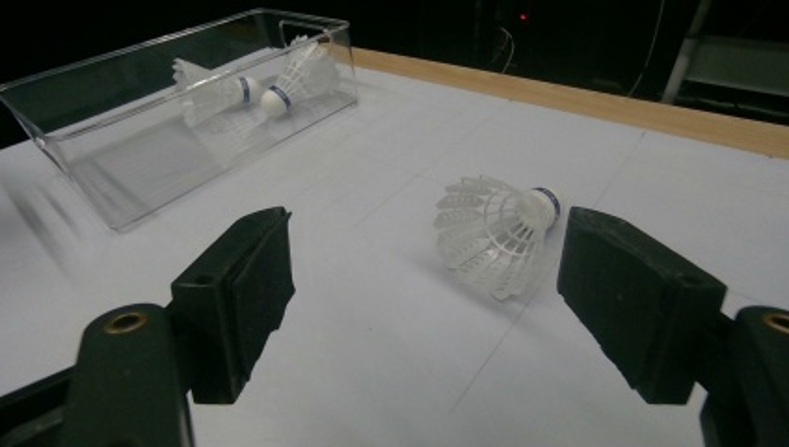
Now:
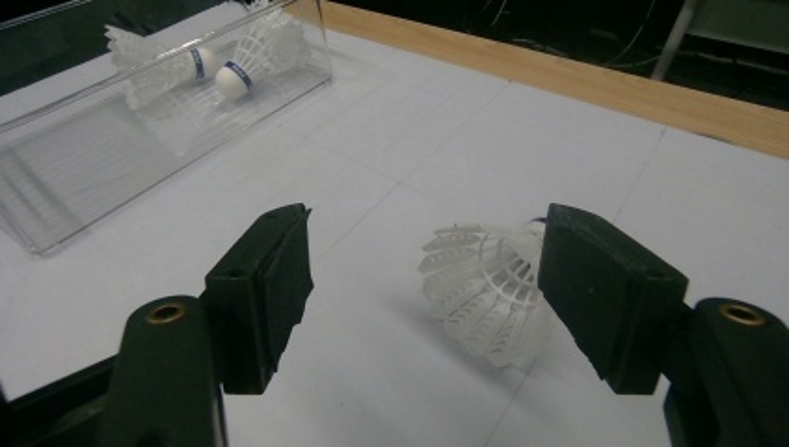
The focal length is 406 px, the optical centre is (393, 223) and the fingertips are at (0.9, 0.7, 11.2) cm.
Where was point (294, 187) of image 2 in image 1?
[327, 180]
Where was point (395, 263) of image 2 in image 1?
[413, 231]
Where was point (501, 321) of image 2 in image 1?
[504, 269]
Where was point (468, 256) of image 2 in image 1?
[474, 217]
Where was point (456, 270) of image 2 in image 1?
[465, 229]
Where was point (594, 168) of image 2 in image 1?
[583, 161]
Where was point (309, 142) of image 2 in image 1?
[339, 148]
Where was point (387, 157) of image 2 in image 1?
[406, 157]
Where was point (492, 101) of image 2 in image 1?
[495, 115]
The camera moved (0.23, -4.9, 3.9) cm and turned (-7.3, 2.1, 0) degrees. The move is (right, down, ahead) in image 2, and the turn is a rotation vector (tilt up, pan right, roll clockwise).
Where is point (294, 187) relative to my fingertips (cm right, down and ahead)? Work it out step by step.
In image 1: (327, 180)
Lens distortion: small
Corrected for the turn = (327, 180) rotated by (7.3, -2.1, 0) degrees = (310, 126)
Parallax in y = 126 - 187 = -61 px
Pixels from centre = 126 - 223 = -97 px
Depth = (focal length * move down - pixels from centre * move ahead) / parallax = (406 * (-4.9) - (-97) * 3.9) / (-61) = (-1989.4 - (-378.3)) / (-61) = -1611.1 / (-61) = 26.4 cm
Right of the camera = (x - centre x) * depth / focal length = (294 - 393) * 26.4 / 406 = -6.4 cm
Down from the camera = (y - centre y) * depth / focal length = (187 - 223) * 26.4 / 406 = -2.3 cm
From the fingertips = (right, down, depth) - fingertips = (-6.4, -2.3, 26.4) - (0.9, 0.7, 11.2) = (-7.3, -3.0, 15.2) cm
Between the fingers? no
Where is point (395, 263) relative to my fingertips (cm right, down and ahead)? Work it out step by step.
In image 1: (413, 231)
Lens distortion: small
Corrected for the turn = (413, 231) rotated by (7.3, -2.1, 0) degrees = (398, 179)
Parallax in y = 179 - 263 = -84 px
Pixels from centre = 179 - 223 = -44 px
Depth = (focal length * move down - pixels from centre * move ahead) / parallax = (406 * (-4.9) - (-44) * 3.9) / (-84) = (-1989.4 - (-171.6)) / (-84) = -1817.8 / (-84) = 21.6 cm
Right of the camera = (x - centre x) * depth / focal length = (395 - 393) * 21.6 / 406 = 0.1 cm
Down from the camera = (y - centre y) * depth / focal length = (263 - 223) * 21.6 / 406 = 2.1 cm
From the fingertips = (right, down, depth) - fingertips = (0.1, 2.1, 21.6) - (0.9, 0.7, 11.2) = (-0.8, 1.4, 10.4) cm
Between the fingers? no
